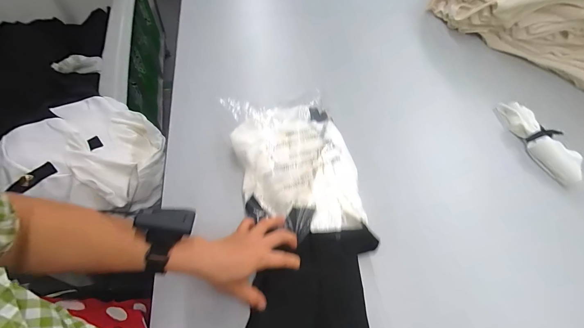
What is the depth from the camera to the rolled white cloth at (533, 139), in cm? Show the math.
Edges: (509, 102), (577, 182)
True span parallel to the image plane ~ 25.3 cm
Apparent span = sqrt((577 - 509)**2 + (182 - 102)**2) = 105 px
Focal length ~ 260 px
Distance = focal length * true span / apparent span = 260 * 25.3 / 105 = 62.6 cm
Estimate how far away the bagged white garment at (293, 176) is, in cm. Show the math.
Edges: (220, 100), (366, 224)
True span parallel to the image plane ~ 36.6 cm
Apparent span = sqrt((366 - 220)**2 + (224 - 100)**2) = 192 px
Distance = focal length * true span / apparent span = 260 * 36.6 / 192 = 49.6 cm
